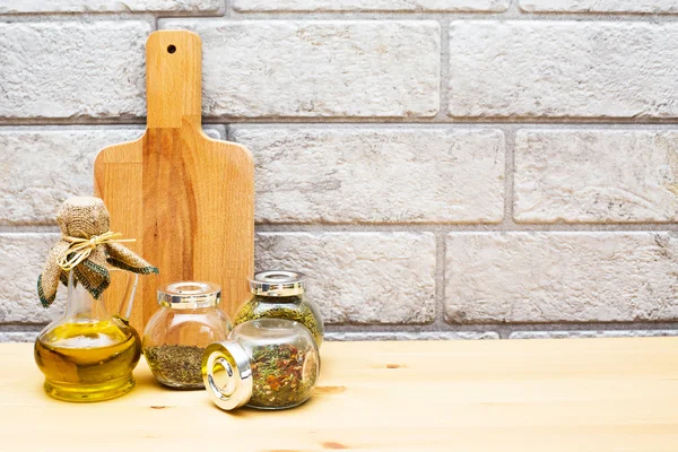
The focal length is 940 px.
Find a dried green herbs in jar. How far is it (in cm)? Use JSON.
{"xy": [262, 365], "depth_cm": 71.9}
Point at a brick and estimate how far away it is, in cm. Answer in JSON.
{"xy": [319, 67], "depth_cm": 91.7}
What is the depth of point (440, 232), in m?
0.94
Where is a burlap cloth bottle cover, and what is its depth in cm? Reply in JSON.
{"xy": [86, 250], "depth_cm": 73.5}
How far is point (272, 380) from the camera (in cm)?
72.0
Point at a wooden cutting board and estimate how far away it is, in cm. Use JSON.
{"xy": [180, 187], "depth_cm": 88.3}
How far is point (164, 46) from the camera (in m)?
0.88
